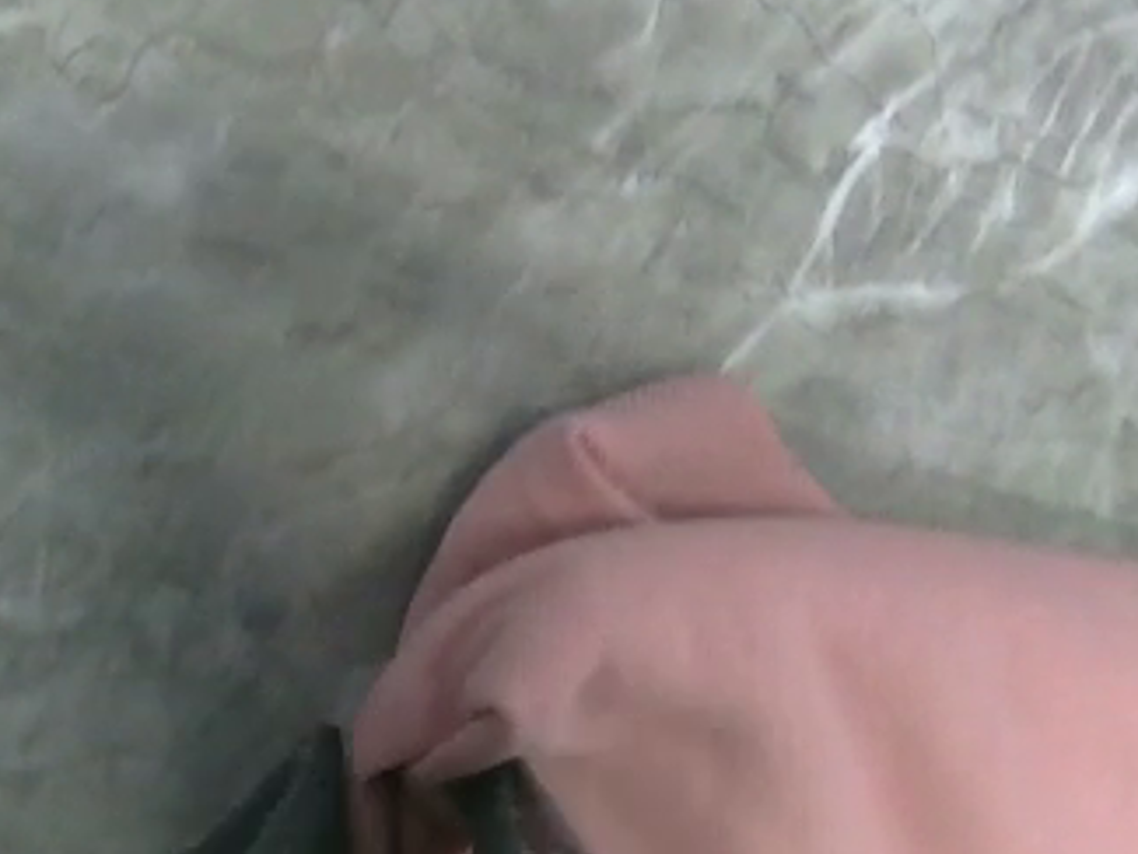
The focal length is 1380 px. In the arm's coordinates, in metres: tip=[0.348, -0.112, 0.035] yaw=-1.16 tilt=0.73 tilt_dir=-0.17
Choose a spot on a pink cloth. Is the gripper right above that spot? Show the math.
Pink cloth: pixel (943, 785)
Spot straight below the gripper: (406, 773)
Offset right in the image ≈ 0.069 m
Offset up in the image ≈ -0.009 m
Image right, in the arm's axes = (cos(yaw), sin(yaw)) = (cos(-1.16), sin(-1.16)) = (0.399, -0.917)
Image up, in the arm's axes = (-sin(yaw), cos(yaw)) = (0.917, 0.399)
Move = offset right × image right + offset up × image up = 0.069 × (0.399, -0.917) + (-0.009) × (0.917, 0.399) = (0.019, -0.067) m
Goal = tip + move = (0.348, -0.112) + (0.019, -0.067) = (0.367, -0.179) m
Length of the move = √(0.019² + (-0.067)²) = 0.070 m
Lined up (within 0.02 m)? 0.070 ≥ 0.02, so no
